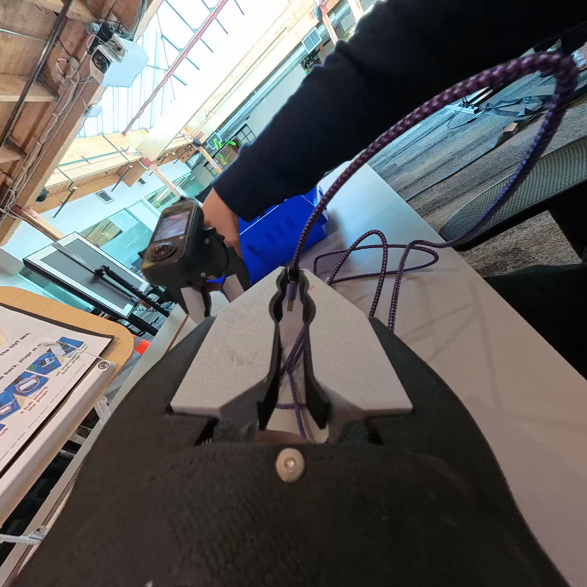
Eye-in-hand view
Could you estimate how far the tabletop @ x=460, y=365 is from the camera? approximately 17.3cm
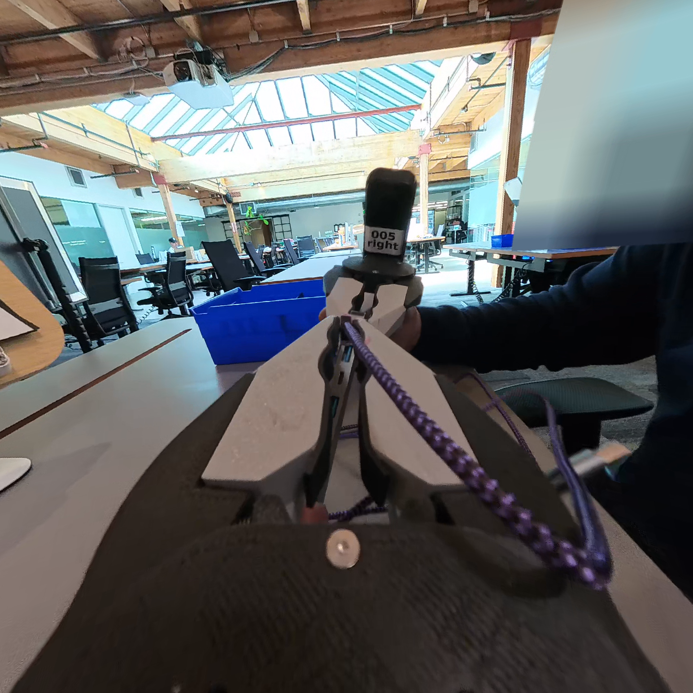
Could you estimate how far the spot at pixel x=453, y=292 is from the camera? approximately 429.4cm
